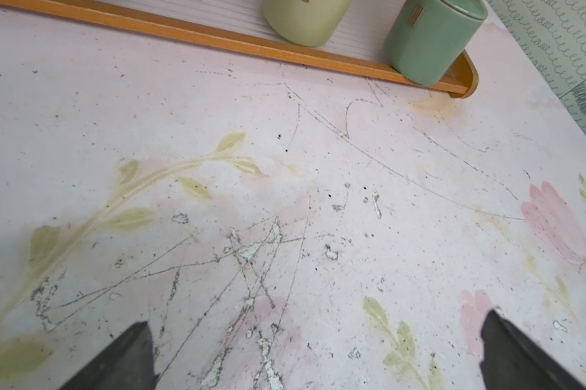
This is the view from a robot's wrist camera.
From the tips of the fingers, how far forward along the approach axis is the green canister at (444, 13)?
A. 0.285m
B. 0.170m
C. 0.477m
A.
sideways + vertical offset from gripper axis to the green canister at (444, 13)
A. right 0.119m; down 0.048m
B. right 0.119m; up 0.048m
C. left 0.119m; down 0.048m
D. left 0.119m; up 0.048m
B.
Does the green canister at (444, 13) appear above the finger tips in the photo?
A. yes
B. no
A.
